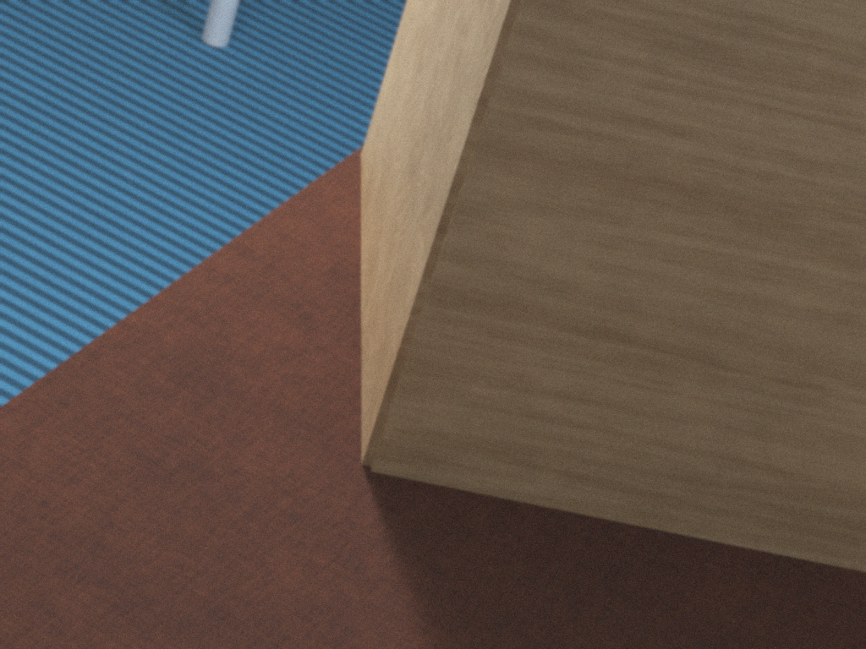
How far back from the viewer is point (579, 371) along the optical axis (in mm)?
1186

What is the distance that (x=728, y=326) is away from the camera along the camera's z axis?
1.175 m

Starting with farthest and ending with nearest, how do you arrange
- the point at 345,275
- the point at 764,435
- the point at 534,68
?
the point at 345,275
the point at 764,435
the point at 534,68

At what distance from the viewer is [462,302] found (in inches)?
45.89

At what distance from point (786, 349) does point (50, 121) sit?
170.7cm

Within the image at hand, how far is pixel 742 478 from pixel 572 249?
0.452 ft

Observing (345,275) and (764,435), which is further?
(345,275)

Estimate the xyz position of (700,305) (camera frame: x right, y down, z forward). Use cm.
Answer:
(10.8, -0.8, 116.9)

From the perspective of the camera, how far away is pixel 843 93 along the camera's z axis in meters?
1.115

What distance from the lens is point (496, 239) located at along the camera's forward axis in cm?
114.9

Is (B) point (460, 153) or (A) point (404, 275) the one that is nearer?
(B) point (460, 153)

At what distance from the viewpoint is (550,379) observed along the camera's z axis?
3.897 feet

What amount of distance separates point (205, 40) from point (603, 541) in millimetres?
1858

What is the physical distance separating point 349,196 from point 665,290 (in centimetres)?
26.7

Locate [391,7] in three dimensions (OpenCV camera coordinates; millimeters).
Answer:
(-45, -350, 3186)

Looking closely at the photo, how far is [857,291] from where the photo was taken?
3.827 ft

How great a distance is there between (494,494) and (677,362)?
0.100m

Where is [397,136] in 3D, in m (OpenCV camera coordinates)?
(-0.016, -0.086, 1.315)

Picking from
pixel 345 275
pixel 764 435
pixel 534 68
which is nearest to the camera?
pixel 534 68

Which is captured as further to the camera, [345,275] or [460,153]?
[345,275]

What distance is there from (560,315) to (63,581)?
0.228 metres

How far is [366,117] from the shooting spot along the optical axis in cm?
296.8

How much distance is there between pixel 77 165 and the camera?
274.3cm
